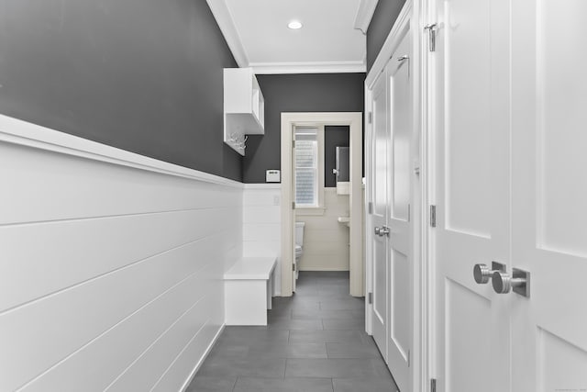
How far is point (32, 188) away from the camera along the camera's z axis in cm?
94

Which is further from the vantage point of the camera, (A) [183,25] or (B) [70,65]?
(A) [183,25]

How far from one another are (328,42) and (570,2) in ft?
10.4

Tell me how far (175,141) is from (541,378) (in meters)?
1.91

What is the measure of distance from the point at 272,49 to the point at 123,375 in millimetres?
3354

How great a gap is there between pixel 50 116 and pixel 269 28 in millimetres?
2744

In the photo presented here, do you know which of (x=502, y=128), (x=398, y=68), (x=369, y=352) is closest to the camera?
(x=502, y=128)

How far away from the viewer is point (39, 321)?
970 mm

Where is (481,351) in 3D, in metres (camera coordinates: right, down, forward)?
(0.60, 0.49, 1.23)

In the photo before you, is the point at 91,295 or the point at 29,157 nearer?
the point at 29,157

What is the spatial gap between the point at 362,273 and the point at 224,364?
7.34 ft

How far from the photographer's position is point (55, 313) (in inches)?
40.6

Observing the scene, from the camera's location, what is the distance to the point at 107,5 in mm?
1384

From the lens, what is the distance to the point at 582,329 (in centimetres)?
79

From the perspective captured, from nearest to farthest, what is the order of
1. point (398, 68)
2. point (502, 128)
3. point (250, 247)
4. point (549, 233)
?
point (549, 233) → point (502, 128) → point (398, 68) → point (250, 247)

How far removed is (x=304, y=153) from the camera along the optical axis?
6.07m

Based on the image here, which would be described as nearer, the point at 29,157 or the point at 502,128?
the point at 29,157

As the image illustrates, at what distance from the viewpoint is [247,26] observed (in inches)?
135

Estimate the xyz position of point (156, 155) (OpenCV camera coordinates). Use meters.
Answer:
(-0.67, -0.20, 1.89)

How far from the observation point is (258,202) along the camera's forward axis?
4.38 meters

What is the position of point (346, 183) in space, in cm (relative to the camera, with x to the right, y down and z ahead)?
(80, -19, 586)

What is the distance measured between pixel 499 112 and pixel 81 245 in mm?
1279

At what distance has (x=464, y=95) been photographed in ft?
4.44
